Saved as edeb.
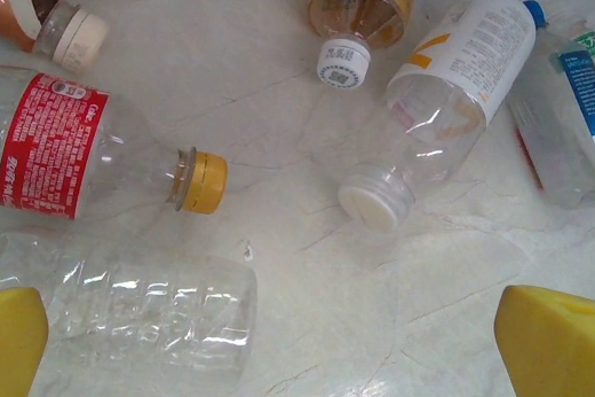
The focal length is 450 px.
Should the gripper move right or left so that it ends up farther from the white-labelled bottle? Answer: left
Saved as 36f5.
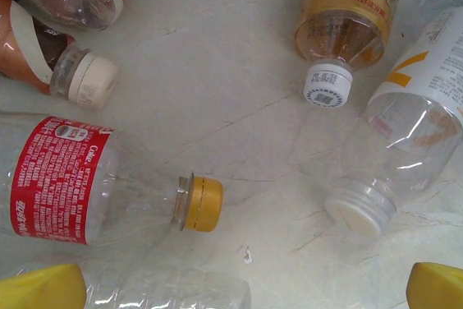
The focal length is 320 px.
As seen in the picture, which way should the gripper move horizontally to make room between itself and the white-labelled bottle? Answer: left
